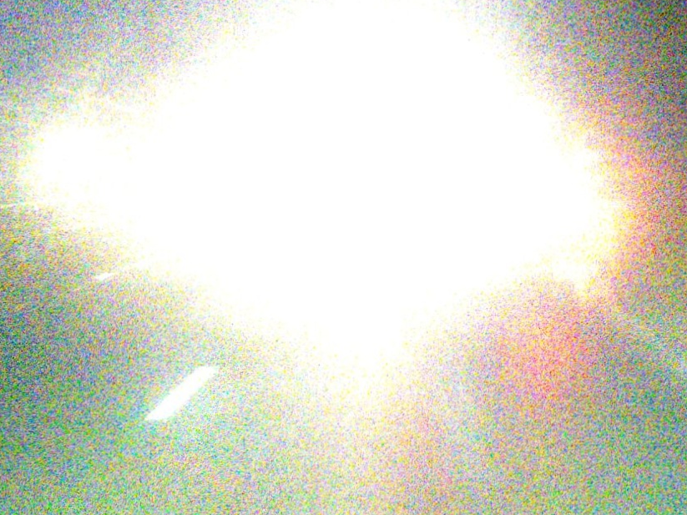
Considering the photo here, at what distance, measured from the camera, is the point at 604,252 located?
29787 millimetres

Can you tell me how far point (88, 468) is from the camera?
13.5 meters

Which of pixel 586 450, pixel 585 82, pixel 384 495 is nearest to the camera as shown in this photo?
pixel 384 495

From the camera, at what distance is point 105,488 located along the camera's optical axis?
42.8 ft

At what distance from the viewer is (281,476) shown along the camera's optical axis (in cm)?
1313

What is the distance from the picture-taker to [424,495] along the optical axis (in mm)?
12742

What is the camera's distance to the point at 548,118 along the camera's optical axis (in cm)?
2958

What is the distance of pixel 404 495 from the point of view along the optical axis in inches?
498

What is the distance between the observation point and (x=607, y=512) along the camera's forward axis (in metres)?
12.2

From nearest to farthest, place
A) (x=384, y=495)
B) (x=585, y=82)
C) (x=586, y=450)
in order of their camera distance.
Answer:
(x=384, y=495)
(x=586, y=450)
(x=585, y=82)

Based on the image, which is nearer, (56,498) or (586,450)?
(56,498)

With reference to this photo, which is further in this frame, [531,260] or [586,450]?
[531,260]

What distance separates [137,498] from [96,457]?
193 cm

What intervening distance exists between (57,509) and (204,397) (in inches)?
206

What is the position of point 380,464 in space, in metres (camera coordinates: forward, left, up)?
(14.07, -0.18, -1.01)

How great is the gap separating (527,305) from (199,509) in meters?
17.6

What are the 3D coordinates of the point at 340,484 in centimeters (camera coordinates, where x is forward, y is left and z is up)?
(1307, 1, -103)

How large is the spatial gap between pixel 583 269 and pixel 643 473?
15941 millimetres

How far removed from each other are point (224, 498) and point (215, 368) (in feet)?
21.0

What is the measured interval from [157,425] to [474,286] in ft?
47.0

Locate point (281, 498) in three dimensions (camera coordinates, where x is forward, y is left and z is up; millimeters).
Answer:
(12646, 270, -1056)

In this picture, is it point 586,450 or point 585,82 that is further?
point 585,82

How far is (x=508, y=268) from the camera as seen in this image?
29.7 meters
